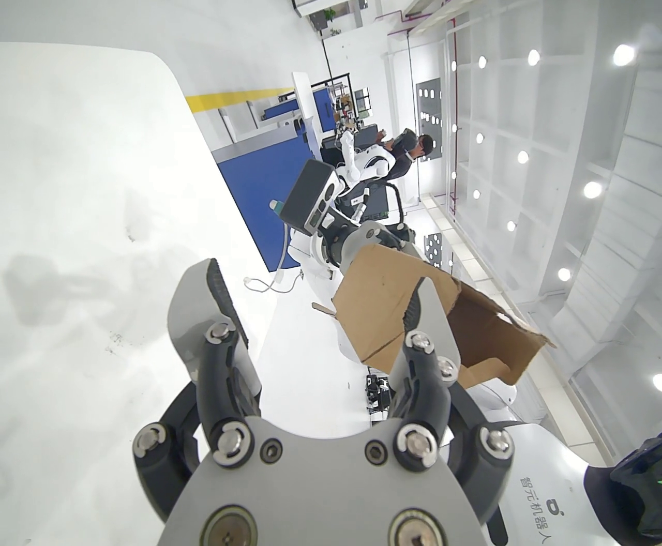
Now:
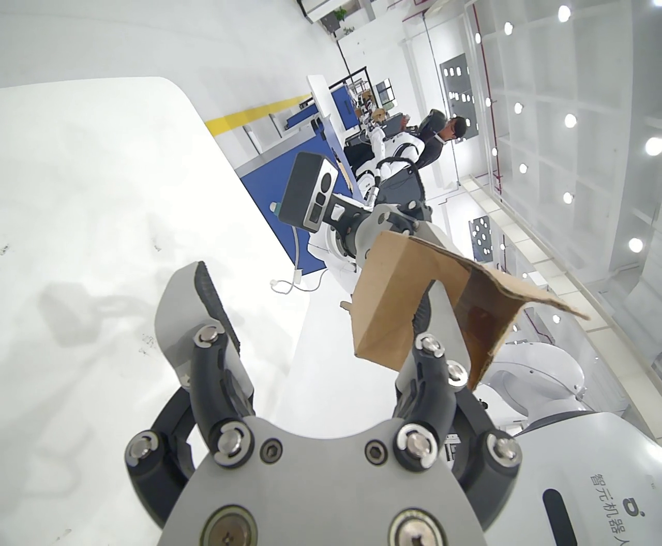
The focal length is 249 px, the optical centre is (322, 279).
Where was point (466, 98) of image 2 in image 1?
[435, 121]
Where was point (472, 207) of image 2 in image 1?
[429, 223]
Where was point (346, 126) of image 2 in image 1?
[324, 129]
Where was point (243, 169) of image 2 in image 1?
[218, 156]
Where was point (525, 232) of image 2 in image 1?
[471, 252]
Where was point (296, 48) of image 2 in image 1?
[281, 39]
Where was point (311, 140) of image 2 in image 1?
[293, 141]
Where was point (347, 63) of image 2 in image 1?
[330, 64]
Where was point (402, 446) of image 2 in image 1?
on the gripper
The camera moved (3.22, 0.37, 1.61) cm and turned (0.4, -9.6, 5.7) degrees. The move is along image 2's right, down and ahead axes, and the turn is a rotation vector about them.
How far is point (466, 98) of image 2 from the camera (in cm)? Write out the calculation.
Same point in image 1: (435, 121)
Lens distortion: too large to triangulate
Depth by eye ≈ 597.5 cm
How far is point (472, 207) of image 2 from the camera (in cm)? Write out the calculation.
Same point in image 1: (429, 223)
Lens distortion: small
Corrected for the turn = (429, 223) rotated by (-0.4, 9.6, -5.7) degrees = (476, 206)
Shift in x = 476 - 472 = 4 px, too small to triangulate
Depth by eye ≈ 655.9 cm
